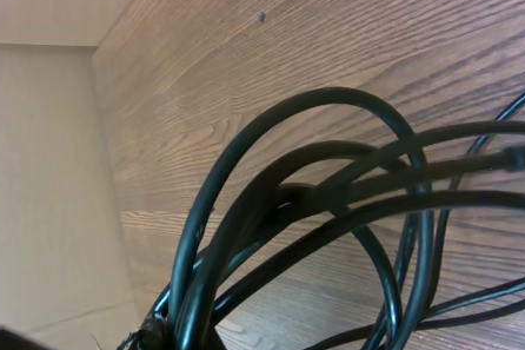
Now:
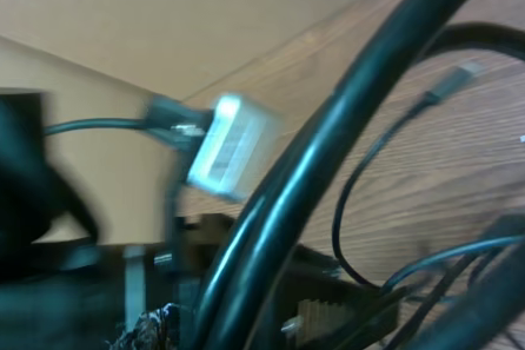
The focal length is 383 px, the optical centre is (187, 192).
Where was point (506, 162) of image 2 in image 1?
[405, 56]
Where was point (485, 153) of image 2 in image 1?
[383, 50]
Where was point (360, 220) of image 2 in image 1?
[279, 152]
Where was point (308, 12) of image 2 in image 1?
out of view
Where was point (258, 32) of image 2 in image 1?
out of view
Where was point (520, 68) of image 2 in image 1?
out of view
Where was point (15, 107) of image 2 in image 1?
moved
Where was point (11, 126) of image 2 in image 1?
moved
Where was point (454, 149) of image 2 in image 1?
[352, 50]
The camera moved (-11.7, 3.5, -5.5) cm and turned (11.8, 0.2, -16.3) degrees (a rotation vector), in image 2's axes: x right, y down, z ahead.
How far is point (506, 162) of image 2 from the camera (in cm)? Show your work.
Match in image 1: (405, 56)
Lens distortion: small
Without the rotation = (405, 56) rotated by (-11.8, -0.2, 16.3) degrees = (413, 202)
Disparity in x = 413 − 506 = -93 px
Pixels from centre = 413 − 187 = 226 px
Depth = (focal length × move right − pixels from centre × move ahead) ÷ disparity = (383 × (-11.7) − 226 × (-5.5)) ÷ (-93) = (-4481.1 − (-1243)) ÷ (-93) = -3238.1 ÷ (-93) = 34.8 cm
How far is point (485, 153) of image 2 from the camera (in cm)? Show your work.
Match in image 1: (383, 50)
Lens distortion: small
Without the rotation = (383, 50) rotated by (-11.8, -0.2, 16.3) degrees = (394, 190)
Disparity in x = 394 − 485 = -91 px
Pixels from centre = 394 − 187 = 207 px
Depth = (focal length × move right − pixels from centre × move ahead) ÷ disparity = (383 × (-11.7) − 207 × (-5.5)) ÷ (-91) = (-4481.1 − (-1138.5)) ÷ (-91) = -3342.6 ÷ (-91) = 36.7 cm
